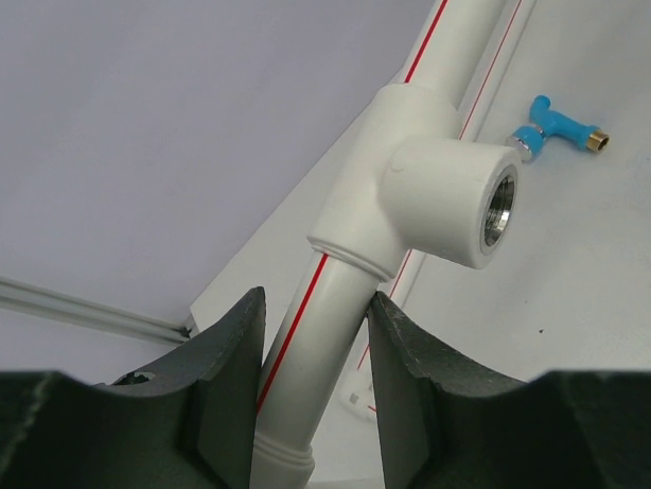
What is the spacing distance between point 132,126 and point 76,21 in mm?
128

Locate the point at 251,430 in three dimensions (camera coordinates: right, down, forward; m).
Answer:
(-0.020, 0.049, 0.110)

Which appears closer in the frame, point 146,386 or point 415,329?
point 146,386

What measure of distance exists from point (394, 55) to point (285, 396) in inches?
26.56

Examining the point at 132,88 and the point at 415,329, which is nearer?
the point at 415,329

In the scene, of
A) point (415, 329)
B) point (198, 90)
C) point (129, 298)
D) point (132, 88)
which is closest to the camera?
point (415, 329)

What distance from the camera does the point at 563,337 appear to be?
0.421 m

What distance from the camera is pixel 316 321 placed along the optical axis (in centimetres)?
12.8

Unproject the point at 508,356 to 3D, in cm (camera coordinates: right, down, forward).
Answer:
(19.6, 12.1, 44.3)

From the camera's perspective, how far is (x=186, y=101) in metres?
0.560

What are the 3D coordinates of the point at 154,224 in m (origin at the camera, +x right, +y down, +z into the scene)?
(-0.264, -0.031, 0.639)

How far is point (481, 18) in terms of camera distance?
141mm

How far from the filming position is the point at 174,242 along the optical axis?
2.221 feet

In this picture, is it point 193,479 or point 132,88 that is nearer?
point 193,479

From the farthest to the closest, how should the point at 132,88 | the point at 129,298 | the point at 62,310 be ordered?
the point at 129,298 → the point at 62,310 → the point at 132,88

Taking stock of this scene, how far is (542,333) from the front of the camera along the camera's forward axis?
1.421 ft

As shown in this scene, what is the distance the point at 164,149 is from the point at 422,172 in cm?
53.8

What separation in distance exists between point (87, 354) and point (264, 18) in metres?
0.540

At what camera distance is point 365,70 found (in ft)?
2.207

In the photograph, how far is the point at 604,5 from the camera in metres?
0.540

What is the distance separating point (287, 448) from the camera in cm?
12.5

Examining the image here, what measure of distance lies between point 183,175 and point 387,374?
1.911 ft

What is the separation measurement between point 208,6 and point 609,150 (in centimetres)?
50.1
